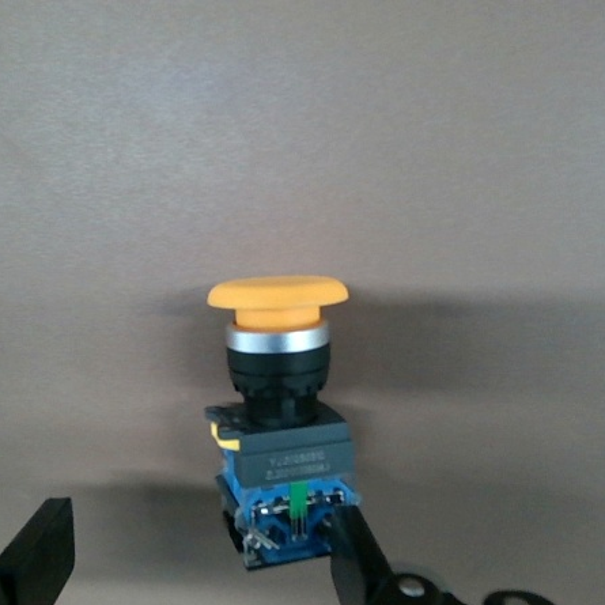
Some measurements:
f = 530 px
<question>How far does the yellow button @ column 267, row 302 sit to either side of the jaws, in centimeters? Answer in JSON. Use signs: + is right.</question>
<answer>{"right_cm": 1.8}</answer>
